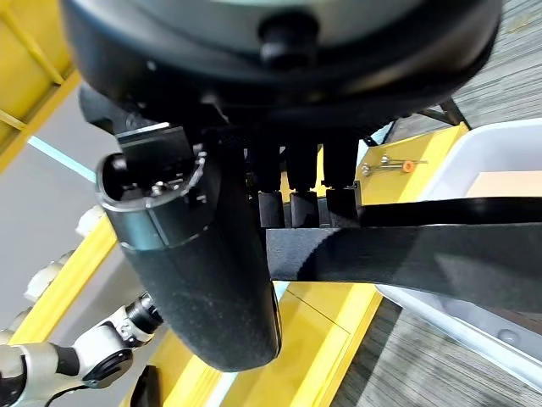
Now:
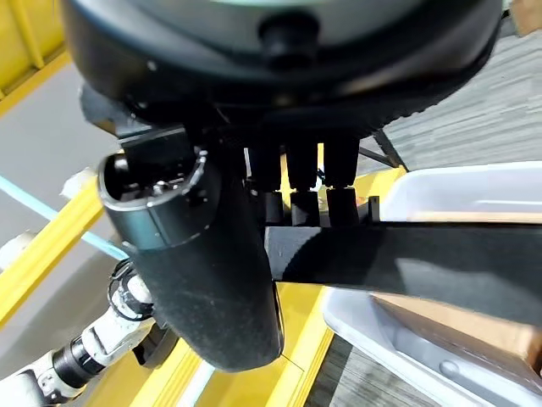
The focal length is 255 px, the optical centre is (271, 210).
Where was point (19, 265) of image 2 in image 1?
[97, 232]
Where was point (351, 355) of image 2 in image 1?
[398, 321]
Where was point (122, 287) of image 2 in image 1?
hidden
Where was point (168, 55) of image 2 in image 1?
on the gripper
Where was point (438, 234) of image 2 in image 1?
moved
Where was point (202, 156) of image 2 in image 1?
on the gripper
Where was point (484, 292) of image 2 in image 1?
out of view
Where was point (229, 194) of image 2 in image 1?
on the gripper
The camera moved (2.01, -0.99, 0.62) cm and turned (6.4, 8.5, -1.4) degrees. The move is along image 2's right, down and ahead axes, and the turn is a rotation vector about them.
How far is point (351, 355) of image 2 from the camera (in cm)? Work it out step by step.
Same point in image 1: (398, 321)
Lens distortion: small
Without the rotation = (398, 321) rotated by (-6.4, -8.5, 1.4) degrees = (356, 351)
Parallax in x = 356 - 351 = 5 px, too small to triangulate
Depth ~ 92.8 cm
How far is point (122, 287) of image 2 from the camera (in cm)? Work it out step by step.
Same point in image 1: hidden, so can't triangulate
Depth ~ 31.1 cm
